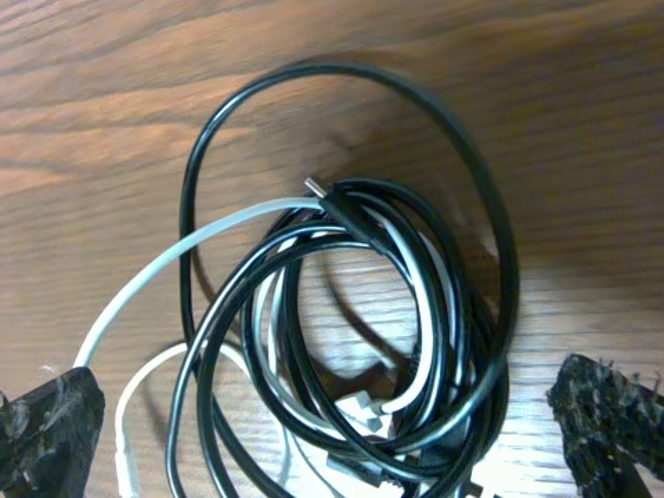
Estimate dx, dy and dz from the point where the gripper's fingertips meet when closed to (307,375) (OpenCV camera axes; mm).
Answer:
(-5, 10, 62)

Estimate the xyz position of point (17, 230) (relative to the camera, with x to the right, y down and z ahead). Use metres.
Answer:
(-0.162, -0.010, 0.224)

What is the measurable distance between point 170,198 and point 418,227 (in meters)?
0.105

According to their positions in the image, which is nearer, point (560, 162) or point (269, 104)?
point (560, 162)

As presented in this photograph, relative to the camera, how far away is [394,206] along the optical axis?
14.1 centimetres

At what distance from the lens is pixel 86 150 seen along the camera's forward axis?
20.4 centimetres

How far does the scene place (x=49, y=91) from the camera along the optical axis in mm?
210

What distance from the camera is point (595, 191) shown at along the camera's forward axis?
5.25 inches

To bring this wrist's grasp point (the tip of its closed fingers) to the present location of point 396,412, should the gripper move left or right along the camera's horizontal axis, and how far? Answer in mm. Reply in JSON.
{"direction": "right", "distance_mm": 25}

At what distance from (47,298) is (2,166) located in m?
0.073

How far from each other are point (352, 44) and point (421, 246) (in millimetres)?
76

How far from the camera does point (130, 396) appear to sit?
0.204 m

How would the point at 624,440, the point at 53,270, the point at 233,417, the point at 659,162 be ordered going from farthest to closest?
the point at 53,270 → the point at 233,417 → the point at 659,162 → the point at 624,440

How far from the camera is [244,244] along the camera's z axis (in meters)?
0.177

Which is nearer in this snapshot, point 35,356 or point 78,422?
point 78,422

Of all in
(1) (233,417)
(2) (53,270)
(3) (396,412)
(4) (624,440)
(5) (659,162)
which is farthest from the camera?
(2) (53,270)

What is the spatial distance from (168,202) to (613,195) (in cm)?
16.2

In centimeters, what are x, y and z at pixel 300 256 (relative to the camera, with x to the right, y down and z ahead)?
(-1.1, 0.3, 15.4)

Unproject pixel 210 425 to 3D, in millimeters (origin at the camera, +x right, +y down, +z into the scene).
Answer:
(-46, 67, 168)

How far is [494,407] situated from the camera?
0.142 m

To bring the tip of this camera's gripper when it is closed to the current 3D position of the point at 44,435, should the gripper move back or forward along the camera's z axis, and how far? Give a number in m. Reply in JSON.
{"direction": "back", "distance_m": 0.023}

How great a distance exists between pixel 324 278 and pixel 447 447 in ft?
0.226

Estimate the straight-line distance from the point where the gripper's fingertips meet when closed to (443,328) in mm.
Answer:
54

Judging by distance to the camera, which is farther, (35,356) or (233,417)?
(35,356)

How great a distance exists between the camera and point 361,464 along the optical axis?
0.159 meters

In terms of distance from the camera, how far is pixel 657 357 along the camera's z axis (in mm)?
130
